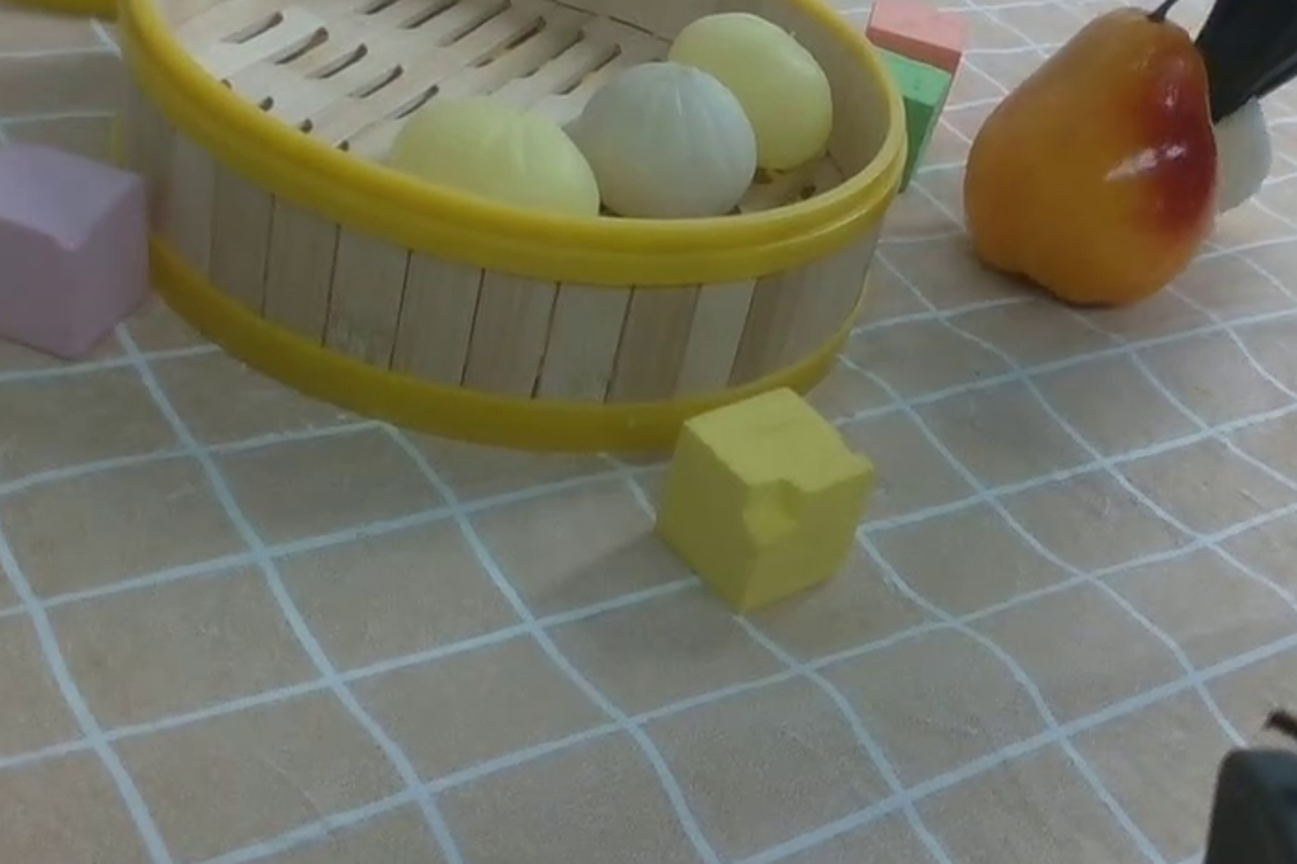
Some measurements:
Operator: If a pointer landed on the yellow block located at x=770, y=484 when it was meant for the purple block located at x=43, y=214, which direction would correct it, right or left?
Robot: left
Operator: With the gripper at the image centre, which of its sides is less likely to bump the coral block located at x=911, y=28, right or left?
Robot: left
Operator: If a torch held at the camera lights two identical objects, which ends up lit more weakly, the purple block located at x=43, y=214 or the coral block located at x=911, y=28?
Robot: the coral block
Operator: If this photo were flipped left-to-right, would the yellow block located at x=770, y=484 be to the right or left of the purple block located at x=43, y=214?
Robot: left
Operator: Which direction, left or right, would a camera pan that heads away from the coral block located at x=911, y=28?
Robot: left
